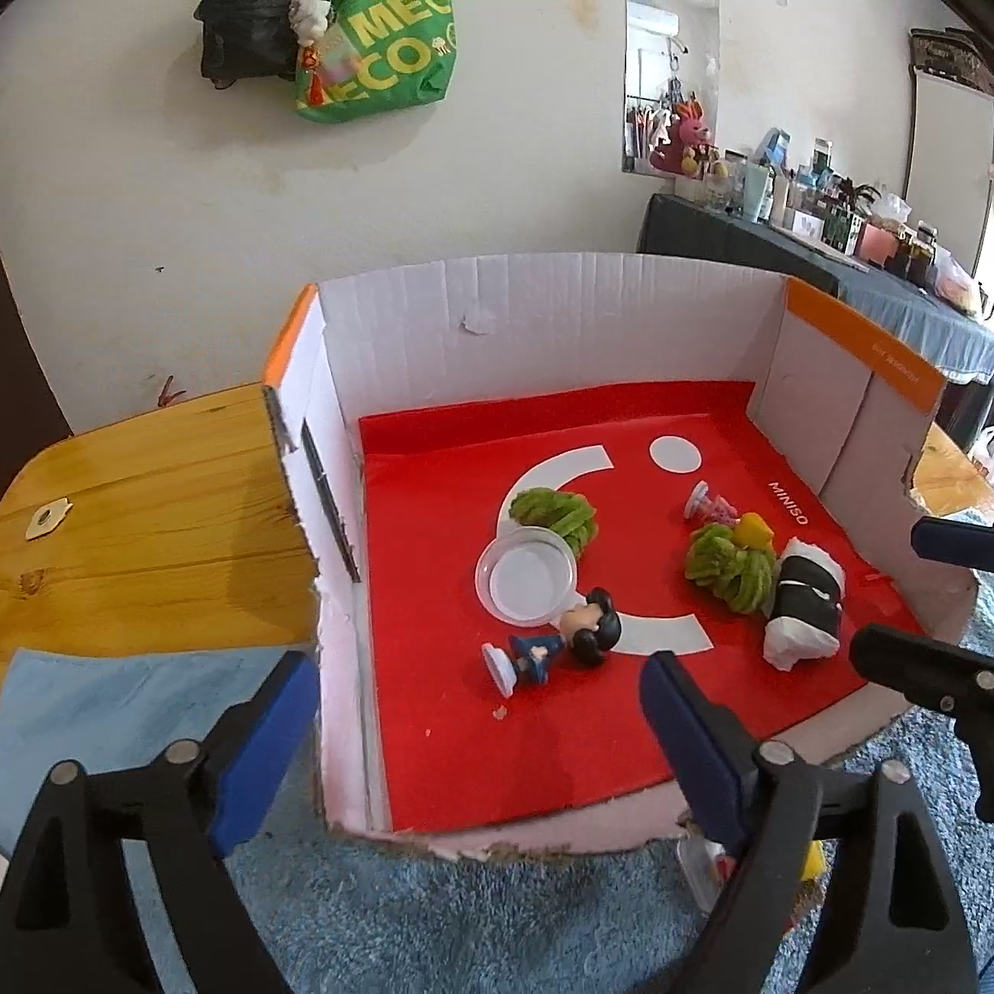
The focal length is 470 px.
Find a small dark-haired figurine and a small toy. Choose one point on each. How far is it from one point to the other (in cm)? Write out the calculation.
Small dark-haired figurine: pixel (589, 629), depth ≈ 16.3 cm
Small toy: pixel (568, 515), depth ≈ 19.6 cm
Gap across the image ≈ 4.2 cm
Depth gap = 19.6 - 16.3 = 3.3 cm
Total distance = √(gap across the image² + depth gap²) = √(4.2² + 3.3²) = 5.3 cm
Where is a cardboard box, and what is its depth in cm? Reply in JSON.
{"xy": [844, 401], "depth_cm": 20.0}
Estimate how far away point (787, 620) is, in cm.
15.7
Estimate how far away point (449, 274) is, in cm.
20.3
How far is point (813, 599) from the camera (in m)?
0.16
